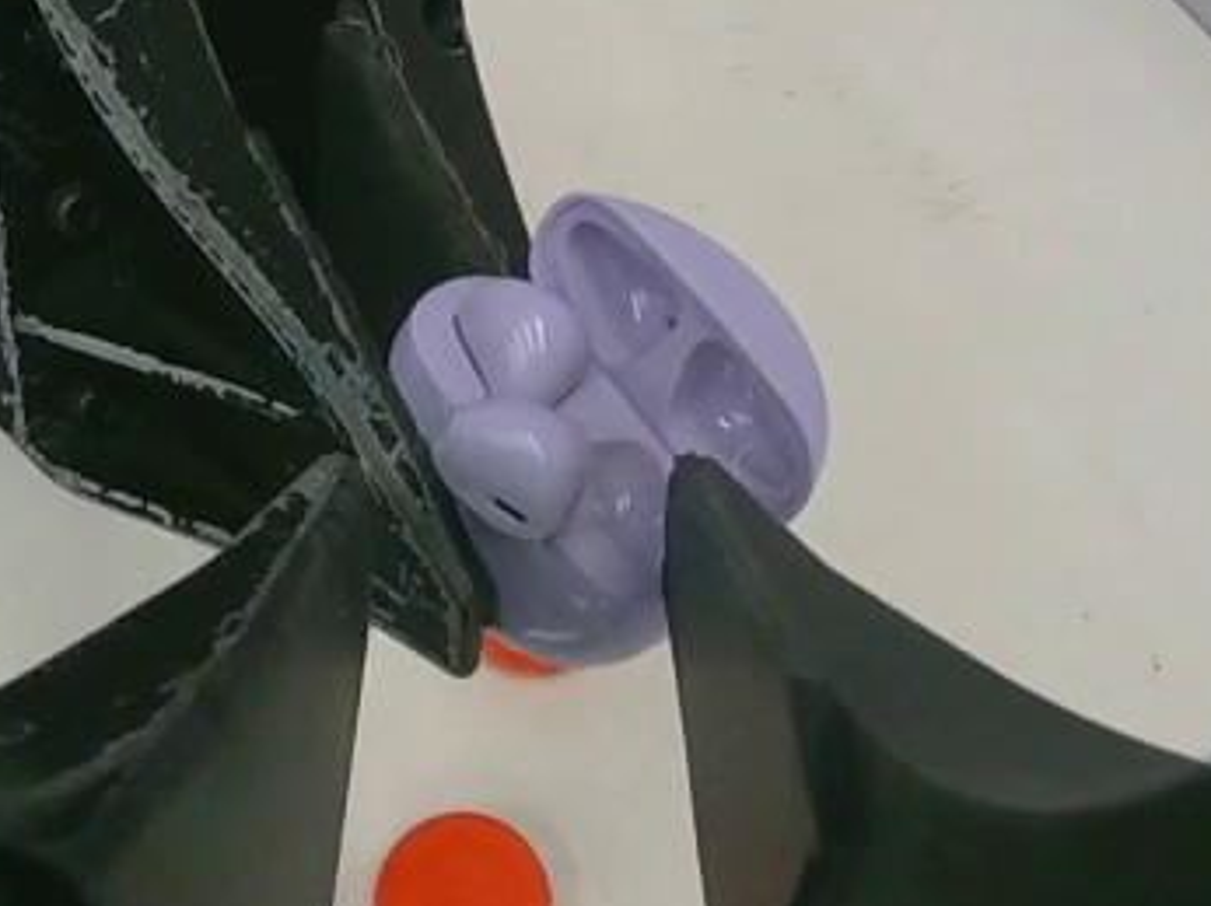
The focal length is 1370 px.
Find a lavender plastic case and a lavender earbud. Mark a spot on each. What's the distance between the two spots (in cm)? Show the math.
Lavender plastic case: at (705, 369), depth ≈ 15.6 cm
Lavender earbud: at (509, 456), depth ≈ 15.0 cm
Offset in the image plane ≈ 2.4 cm
Depth offset = 15.6 - 15.0 = 0.6 cm
Total distance = sqrt(offset in the image plane^2 + depth offset^2) = sqrt(2.4^2 + 0.6^2) = 2.5 cm
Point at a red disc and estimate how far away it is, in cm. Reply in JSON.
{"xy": [463, 893], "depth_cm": 36.9}
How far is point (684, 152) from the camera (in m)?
0.60
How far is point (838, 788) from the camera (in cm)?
6.9
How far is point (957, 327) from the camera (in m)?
0.56
